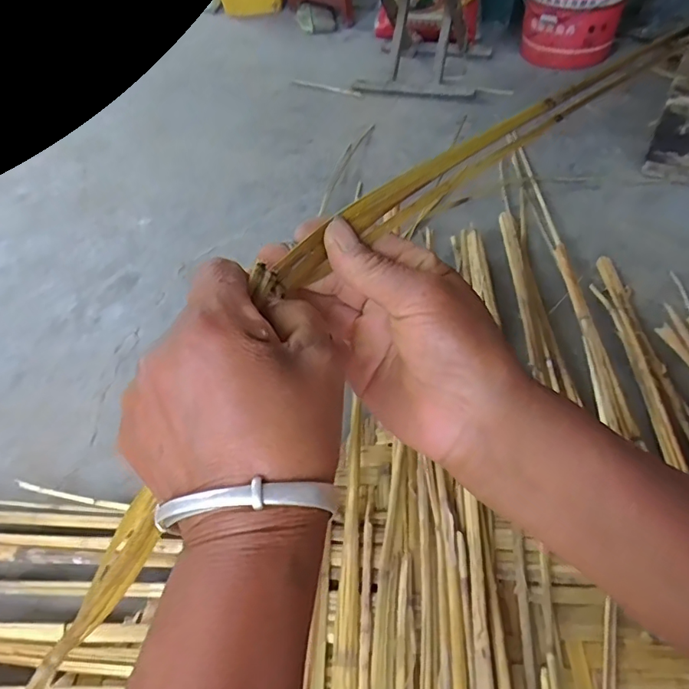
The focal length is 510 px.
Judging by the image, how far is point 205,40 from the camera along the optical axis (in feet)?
5.33

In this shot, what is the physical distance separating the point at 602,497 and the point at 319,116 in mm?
1223

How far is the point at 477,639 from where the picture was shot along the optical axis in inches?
17.27

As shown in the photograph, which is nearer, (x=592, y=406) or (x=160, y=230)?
(x=592, y=406)

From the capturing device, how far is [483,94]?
126.4cm

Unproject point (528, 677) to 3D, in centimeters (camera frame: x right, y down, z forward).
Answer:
(15.4, 27.8, 43.4)

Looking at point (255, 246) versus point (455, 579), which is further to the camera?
point (255, 246)

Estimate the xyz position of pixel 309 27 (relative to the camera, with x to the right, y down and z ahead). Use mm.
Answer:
(-119, -1076, 1704)

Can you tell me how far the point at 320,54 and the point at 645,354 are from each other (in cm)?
133.1

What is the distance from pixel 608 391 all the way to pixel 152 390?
56.5 centimetres

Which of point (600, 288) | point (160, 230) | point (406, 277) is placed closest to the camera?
point (406, 277)

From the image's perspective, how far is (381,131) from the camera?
1.20 m

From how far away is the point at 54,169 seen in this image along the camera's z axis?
1.23 metres

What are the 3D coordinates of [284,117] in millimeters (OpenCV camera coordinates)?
(-153, -583, 1301)

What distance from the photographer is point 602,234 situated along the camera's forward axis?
2.942 ft

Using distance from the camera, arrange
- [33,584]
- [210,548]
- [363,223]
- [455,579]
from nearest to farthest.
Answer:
1. [210,548]
2. [363,223]
3. [455,579]
4. [33,584]

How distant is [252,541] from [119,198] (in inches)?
43.62

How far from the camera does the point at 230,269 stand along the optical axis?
0.21m

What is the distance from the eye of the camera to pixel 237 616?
5.84 inches

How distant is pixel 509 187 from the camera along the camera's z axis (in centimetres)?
101.0

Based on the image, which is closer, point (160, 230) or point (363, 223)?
point (363, 223)

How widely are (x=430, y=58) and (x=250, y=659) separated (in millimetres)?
1615

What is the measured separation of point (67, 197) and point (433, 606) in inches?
43.20
